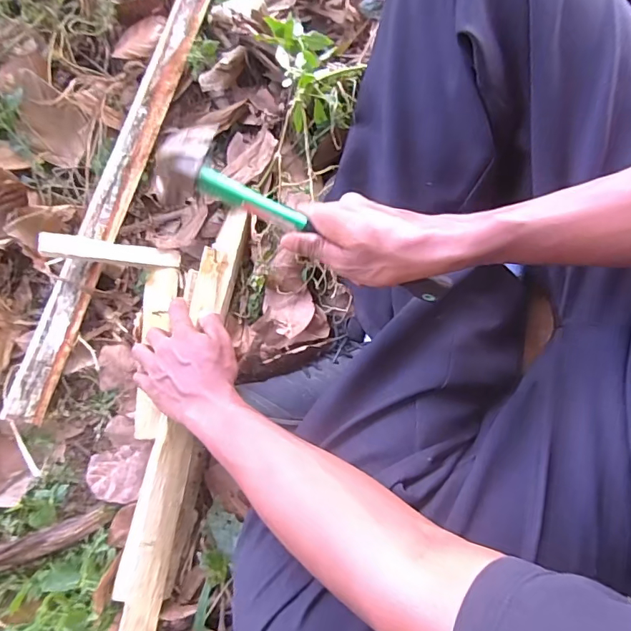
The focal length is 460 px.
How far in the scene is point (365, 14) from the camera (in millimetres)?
596

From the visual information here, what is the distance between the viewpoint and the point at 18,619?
46.7cm

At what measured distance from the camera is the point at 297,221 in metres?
0.38

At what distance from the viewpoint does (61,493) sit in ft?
1.66

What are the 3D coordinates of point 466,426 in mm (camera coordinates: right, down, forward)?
(132, 98, 403)

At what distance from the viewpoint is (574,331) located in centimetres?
41.7

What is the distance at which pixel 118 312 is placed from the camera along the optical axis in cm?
56.8

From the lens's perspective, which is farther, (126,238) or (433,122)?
(126,238)

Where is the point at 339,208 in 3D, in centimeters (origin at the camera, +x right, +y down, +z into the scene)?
(1.9, -8.4, 36.1)

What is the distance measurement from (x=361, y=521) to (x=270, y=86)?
1.702ft

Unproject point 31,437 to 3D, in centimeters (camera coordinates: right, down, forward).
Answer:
(-32.8, 14.1, 53.1)

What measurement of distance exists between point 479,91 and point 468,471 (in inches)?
12.65

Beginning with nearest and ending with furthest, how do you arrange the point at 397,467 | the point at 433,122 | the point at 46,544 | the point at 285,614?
the point at 285,614 < the point at 397,467 < the point at 433,122 < the point at 46,544

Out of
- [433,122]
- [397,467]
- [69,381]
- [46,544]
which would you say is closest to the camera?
[397,467]

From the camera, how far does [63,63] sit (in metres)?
0.60

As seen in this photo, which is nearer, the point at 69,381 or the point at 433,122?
the point at 433,122

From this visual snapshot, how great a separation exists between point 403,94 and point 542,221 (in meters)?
0.19

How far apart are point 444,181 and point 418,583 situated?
33.9cm

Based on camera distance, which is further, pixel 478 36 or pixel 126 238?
pixel 126 238

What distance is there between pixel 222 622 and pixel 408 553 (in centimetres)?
31.7

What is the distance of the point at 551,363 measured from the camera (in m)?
0.42

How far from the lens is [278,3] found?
58.7cm

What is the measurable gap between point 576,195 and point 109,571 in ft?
1.80
